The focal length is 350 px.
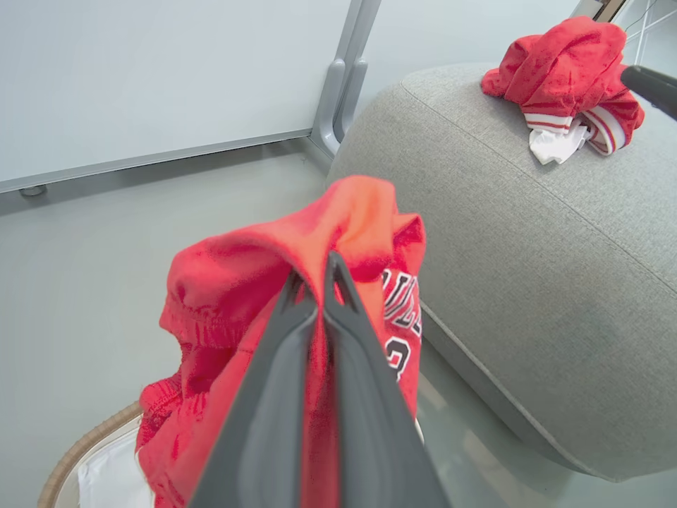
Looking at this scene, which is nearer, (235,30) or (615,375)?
(615,375)

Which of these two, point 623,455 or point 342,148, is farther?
point 342,148

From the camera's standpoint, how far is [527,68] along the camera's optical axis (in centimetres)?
36.5

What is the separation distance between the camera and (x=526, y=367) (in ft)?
1.363

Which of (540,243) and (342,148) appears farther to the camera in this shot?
(342,148)

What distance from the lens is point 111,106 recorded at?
18.18 inches

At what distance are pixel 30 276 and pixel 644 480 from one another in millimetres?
984

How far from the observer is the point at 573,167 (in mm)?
381

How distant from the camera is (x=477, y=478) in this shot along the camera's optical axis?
0.487 meters

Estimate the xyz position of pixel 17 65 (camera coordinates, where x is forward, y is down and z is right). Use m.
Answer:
(0.354, -0.224, -0.380)

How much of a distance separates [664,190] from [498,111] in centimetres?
19.7

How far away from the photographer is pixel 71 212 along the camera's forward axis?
530 millimetres

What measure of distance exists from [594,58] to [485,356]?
34.9 cm

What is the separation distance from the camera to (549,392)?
0.406 metres

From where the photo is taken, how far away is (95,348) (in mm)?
420

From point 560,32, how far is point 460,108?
11.6cm

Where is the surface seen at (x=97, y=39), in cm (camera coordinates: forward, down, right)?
(39.2, -27.2, -30.3)
